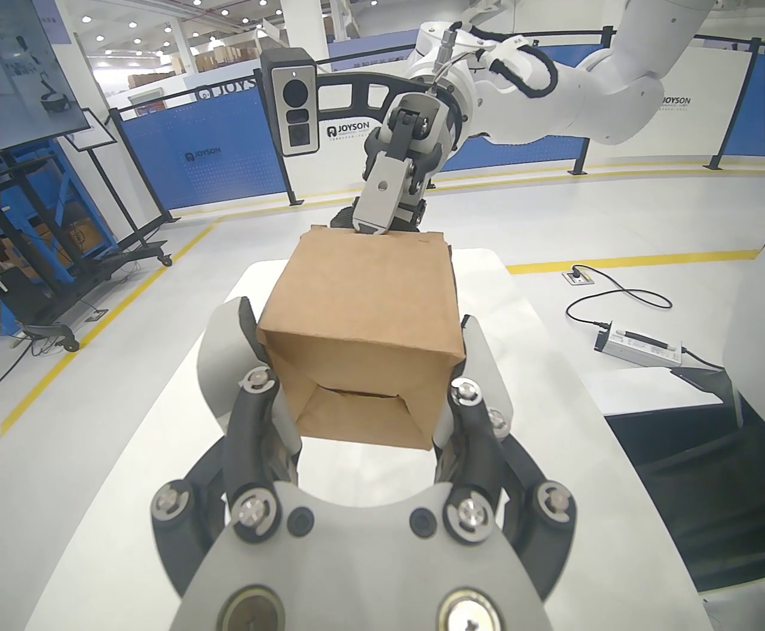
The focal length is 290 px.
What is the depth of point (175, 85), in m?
3.098
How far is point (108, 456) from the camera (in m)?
1.026
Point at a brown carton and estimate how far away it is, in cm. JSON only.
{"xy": [364, 297], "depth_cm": 12.2}
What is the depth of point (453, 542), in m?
0.055
